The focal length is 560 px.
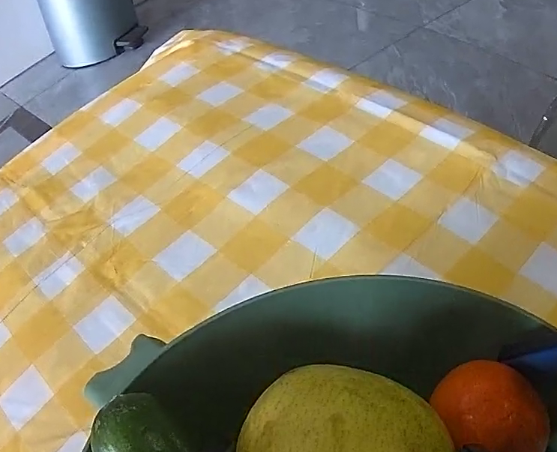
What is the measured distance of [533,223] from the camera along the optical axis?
31.0 centimetres

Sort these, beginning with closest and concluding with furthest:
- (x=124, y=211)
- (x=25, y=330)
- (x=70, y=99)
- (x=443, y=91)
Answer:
(x=25, y=330)
(x=124, y=211)
(x=443, y=91)
(x=70, y=99)

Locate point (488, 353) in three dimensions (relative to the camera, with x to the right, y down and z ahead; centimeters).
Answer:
(7.5, 4.5, 18.7)

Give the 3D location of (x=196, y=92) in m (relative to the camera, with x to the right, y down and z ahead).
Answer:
(-0.069, -0.111, 0.452)

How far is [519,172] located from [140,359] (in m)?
0.27

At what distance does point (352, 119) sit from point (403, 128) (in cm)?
3.8

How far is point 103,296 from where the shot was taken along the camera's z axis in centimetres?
31.9

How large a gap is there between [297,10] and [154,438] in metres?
1.49

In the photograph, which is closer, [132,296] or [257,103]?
[132,296]

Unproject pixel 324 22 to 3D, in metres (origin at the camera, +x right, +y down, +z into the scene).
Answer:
(0.109, -0.546, 1.419)

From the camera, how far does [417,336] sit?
7.93 inches

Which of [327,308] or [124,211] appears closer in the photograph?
[327,308]

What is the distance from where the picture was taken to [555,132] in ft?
1.89

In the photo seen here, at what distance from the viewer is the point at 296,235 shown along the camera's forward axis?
1.074 feet

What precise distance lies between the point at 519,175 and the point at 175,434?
0.28m

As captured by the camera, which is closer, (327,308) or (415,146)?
(327,308)

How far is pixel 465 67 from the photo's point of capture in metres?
1.19

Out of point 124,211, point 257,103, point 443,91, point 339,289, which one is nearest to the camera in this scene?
point 339,289

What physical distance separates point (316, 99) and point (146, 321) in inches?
8.54

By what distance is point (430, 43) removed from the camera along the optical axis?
4.203 ft

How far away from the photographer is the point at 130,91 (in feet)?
1.56

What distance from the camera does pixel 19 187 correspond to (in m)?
0.41

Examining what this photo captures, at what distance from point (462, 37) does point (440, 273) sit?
116.9cm
